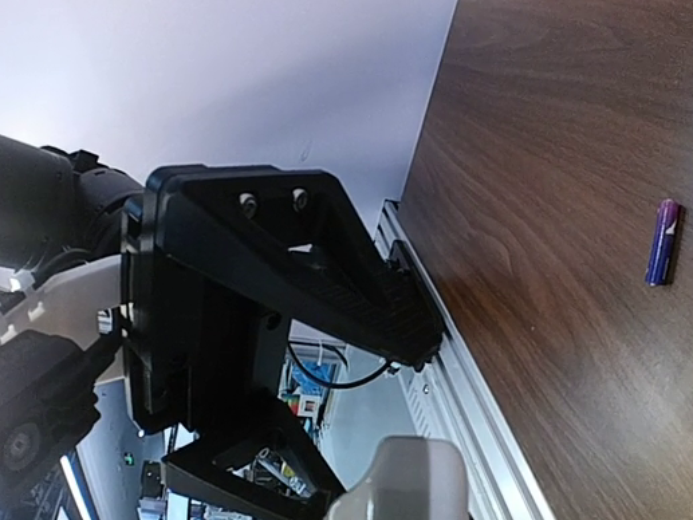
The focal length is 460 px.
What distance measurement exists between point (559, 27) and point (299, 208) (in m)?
0.289

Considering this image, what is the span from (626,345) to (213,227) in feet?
0.702

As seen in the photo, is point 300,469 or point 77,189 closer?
point 300,469

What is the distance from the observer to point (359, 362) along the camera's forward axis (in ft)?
2.357

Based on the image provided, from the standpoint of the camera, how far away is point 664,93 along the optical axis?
196mm

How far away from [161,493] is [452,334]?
12.788ft

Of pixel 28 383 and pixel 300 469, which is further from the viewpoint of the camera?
pixel 300 469

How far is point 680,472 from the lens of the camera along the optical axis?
0.154m

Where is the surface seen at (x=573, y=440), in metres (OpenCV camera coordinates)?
(0.135, 0.109, 0.235)

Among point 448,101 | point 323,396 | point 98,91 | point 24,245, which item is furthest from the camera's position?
point 323,396

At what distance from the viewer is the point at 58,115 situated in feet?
1.897

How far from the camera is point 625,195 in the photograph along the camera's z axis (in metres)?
0.224

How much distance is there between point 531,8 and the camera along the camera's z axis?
0.339 metres

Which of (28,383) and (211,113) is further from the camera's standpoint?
(211,113)

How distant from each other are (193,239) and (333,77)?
533 millimetres

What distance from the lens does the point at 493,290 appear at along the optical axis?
0.362 metres

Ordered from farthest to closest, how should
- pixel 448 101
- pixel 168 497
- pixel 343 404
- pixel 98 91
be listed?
pixel 168 497 > pixel 343 404 > pixel 98 91 > pixel 448 101

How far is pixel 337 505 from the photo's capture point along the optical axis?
0.064 m

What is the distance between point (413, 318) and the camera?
11.7cm

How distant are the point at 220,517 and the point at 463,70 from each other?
10.898ft

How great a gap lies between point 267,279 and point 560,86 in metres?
0.289

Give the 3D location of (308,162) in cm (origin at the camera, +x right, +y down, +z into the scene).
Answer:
(-5.5, -14.1, 65.2)

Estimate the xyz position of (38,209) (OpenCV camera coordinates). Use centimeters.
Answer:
(-12.8, -2.1, 15.9)
